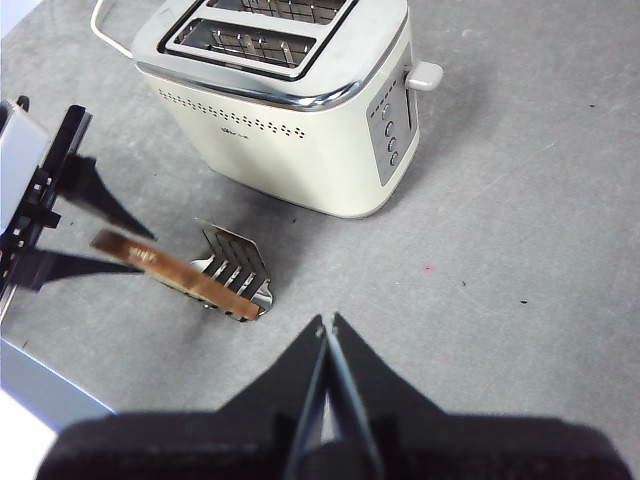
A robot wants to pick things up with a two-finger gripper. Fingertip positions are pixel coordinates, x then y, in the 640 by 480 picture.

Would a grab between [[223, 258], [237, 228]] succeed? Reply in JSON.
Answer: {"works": true}

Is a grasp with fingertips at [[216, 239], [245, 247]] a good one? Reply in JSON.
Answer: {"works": false, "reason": "too_narrow"}

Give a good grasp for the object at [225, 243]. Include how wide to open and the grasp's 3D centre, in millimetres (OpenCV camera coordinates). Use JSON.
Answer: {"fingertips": [[223, 259], [243, 229]], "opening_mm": 40, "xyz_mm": [-101, 6, 480]}

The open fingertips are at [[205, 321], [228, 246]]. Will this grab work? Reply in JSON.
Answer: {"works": false, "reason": "misses"}

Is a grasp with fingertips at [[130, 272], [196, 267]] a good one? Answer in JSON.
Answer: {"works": false, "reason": "finger_hits_object"}

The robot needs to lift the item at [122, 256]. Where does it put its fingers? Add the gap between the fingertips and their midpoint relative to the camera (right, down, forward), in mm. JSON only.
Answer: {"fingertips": [[145, 292], [167, 245]], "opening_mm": 44, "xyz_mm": [-140, 24, 369]}

